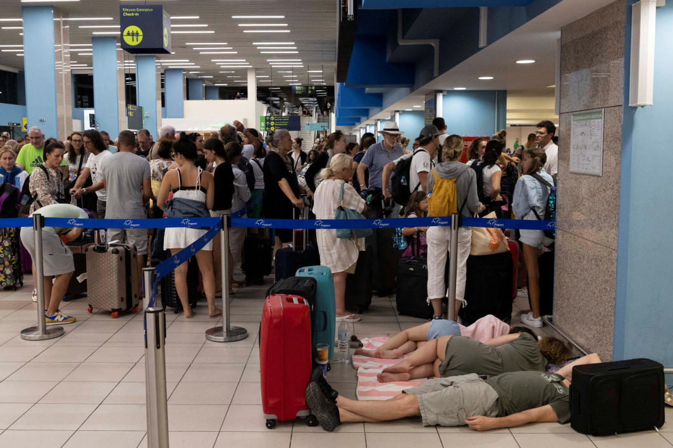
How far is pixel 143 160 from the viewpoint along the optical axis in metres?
6.43

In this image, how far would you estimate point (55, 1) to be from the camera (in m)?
14.9

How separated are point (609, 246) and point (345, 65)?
16.8 ft

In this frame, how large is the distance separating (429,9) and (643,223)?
3.99 m

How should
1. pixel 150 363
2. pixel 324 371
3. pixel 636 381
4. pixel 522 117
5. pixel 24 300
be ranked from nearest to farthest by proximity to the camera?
1. pixel 150 363
2. pixel 636 381
3. pixel 324 371
4. pixel 24 300
5. pixel 522 117

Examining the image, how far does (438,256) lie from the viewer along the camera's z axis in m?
5.74

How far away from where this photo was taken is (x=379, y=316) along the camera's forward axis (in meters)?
6.31

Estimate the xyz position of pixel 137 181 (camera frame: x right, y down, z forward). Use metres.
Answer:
(-2.00, -0.43, 6.46)

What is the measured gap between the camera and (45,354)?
5106 millimetres

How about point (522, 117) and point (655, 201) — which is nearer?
point (655, 201)

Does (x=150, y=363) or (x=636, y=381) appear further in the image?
(x=636, y=381)

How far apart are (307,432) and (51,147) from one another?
13.8 ft

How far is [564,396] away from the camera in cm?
394

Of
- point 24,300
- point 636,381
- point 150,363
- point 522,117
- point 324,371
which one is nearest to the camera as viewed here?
point 150,363

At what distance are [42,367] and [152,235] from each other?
2.82m

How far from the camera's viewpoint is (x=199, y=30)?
18835mm

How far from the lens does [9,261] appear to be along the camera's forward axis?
7185 millimetres

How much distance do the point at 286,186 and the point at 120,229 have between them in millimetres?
1761

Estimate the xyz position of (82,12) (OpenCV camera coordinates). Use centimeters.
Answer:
(-637, -532, 1602)

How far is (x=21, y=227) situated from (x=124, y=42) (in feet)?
26.1

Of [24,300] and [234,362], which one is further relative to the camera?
[24,300]

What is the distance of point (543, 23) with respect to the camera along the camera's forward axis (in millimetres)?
5069

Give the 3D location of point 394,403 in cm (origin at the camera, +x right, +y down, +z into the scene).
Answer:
(34, 105, 383)
